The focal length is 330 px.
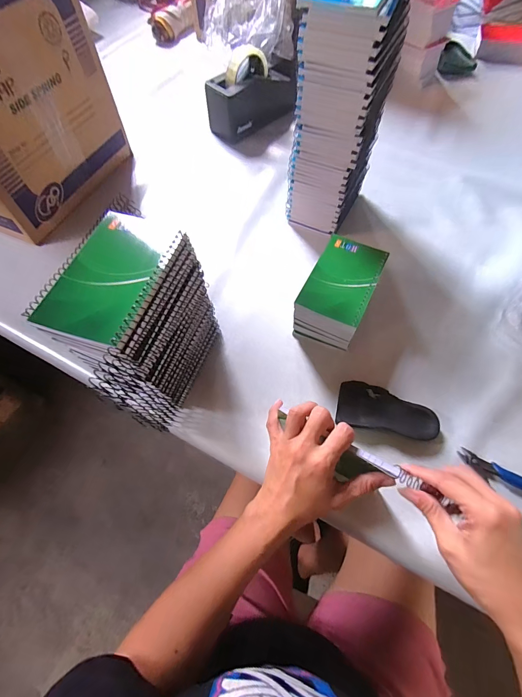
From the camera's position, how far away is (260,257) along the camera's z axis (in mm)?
545

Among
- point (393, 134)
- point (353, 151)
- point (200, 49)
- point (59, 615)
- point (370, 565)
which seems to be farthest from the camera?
point (59, 615)

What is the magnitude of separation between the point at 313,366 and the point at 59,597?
1.133 meters

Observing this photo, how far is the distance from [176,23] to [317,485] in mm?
1156

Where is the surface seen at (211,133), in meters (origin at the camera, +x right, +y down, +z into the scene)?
(-0.105, -0.459, 0.695)

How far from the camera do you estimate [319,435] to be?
0.317 meters

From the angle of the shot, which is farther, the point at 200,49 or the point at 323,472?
the point at 200,49

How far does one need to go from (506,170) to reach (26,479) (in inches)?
61.94

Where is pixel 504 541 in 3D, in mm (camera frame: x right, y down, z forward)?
(184, 146, 246)

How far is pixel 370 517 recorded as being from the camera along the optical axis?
36.1 centimetres

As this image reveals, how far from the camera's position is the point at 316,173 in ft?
1.568

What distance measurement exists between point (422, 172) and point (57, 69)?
628 mm

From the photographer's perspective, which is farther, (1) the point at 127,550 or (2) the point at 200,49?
(1) the point at 127,550

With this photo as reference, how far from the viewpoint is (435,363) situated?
1.451 ft

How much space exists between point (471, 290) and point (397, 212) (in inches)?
7.66

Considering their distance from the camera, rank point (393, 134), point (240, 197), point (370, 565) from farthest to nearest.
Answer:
point (393, 134)
point (240, 197)
point (370, 565)

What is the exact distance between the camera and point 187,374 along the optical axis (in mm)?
408

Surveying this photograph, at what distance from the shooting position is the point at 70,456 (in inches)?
45.26

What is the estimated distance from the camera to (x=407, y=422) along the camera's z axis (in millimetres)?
394

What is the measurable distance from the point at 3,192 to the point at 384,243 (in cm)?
58.3

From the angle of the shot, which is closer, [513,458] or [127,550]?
[513,458]

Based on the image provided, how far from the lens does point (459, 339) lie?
1.506 ft

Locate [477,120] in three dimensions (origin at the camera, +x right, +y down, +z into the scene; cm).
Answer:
(47.3, -49.8, 71.1)
